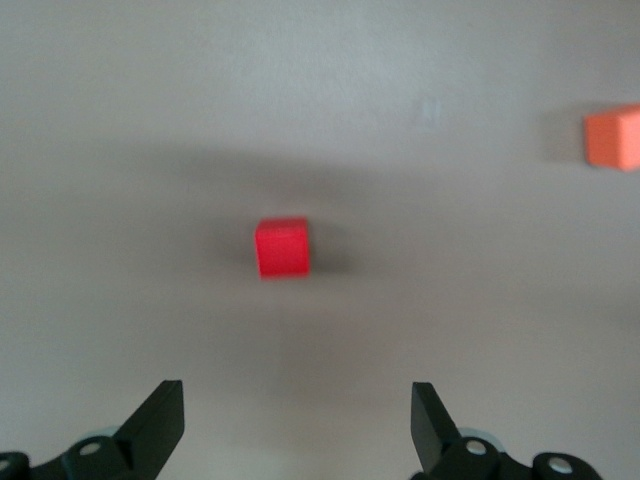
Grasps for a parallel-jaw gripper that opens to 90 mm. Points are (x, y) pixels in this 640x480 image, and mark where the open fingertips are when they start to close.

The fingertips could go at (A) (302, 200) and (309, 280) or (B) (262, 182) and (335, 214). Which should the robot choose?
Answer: A

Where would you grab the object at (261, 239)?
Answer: [[250, 246], [318, 241]]

